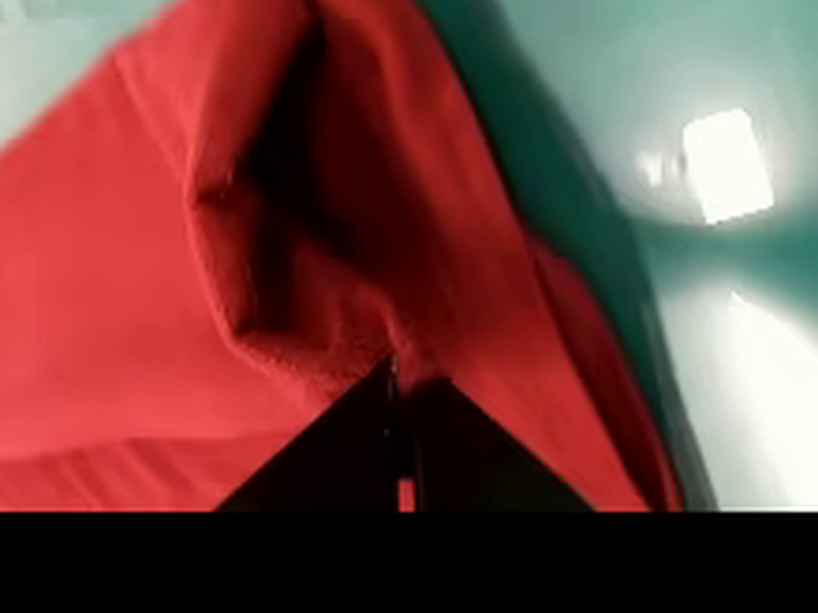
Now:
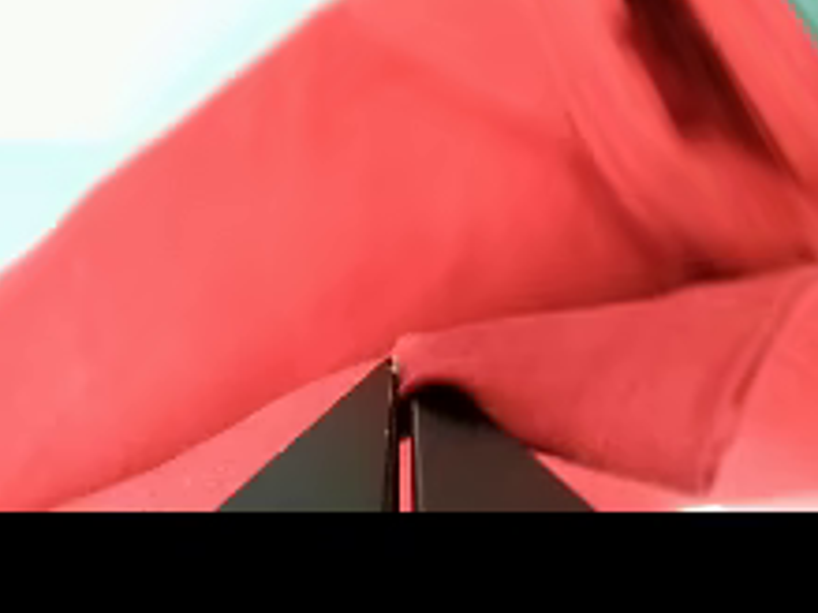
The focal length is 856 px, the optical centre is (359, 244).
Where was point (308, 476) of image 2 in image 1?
on the gripper
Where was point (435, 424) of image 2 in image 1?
on the gripper
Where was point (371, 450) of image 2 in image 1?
on the gripper
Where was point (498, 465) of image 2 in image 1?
on the gripper
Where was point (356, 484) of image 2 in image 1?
on the gripper
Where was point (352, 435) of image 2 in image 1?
on the gripper
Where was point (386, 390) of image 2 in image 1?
on the gripper
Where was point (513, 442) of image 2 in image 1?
on the gripper
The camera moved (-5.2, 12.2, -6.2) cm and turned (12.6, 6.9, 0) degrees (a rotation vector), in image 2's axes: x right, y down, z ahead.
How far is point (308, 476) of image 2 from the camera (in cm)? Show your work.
In image 1: it moves with the camera, so can't triangulate
Estimated depth ~ 11.6 cm
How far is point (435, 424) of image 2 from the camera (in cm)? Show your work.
In image 1: it moves with the camera, so can't triangulate
Estimated depth ~ 13.4 cm
